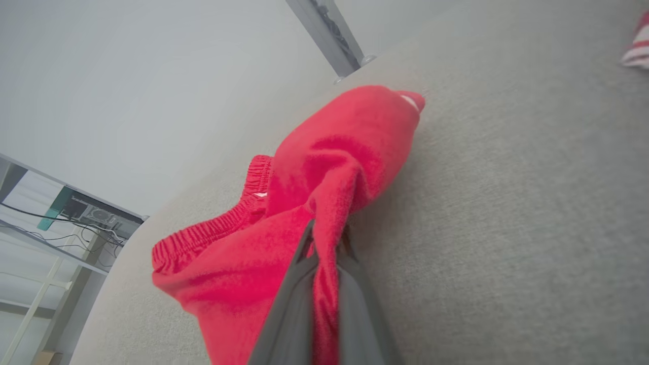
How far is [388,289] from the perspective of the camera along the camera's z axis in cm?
12.6

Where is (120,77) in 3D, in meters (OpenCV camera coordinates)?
(-0.453, -0.231, 0.541)

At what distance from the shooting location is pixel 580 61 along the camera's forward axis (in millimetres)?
129

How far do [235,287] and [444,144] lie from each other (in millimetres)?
144

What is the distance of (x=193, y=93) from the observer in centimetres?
58.3

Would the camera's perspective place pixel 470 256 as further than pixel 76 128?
No

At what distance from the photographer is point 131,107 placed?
1.961ft

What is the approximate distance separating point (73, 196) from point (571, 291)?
1.430 meters

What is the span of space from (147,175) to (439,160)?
2.890 feet

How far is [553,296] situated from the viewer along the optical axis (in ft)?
0.288

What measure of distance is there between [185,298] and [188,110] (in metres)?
0.595

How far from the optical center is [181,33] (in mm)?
482

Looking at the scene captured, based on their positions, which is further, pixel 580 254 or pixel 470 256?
pixel 470 256

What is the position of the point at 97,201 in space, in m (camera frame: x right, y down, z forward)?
(-0.978, 0.089, 1.046)

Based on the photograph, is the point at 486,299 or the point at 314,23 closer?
the point at 486,299

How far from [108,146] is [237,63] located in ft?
1.546

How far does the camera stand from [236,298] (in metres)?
0.129

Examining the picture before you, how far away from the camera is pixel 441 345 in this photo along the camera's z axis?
10.1 centimetres

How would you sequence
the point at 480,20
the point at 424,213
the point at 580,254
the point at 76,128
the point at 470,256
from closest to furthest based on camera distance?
the point at 580,254 → the point at 470,256 → the point at 424,213 → the point at 480,20 → the point at 76,128

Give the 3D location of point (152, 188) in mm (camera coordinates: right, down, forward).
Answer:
(-565, 25, 814)

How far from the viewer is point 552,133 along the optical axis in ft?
0.387

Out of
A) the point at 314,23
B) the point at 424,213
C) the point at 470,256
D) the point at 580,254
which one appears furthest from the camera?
the point at 314,23
